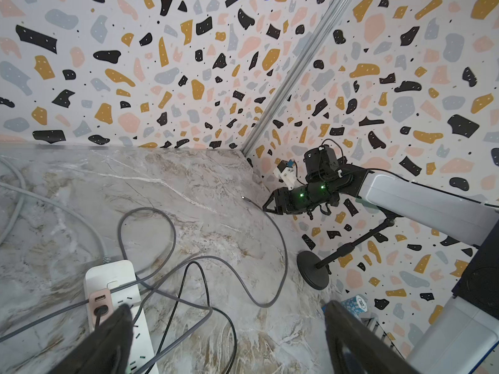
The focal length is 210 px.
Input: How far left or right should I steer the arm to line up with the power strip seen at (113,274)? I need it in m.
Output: left by 0.195 m
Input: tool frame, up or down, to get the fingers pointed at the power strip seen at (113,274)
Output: down
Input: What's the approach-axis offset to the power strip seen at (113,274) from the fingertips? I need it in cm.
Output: 20.1 cm
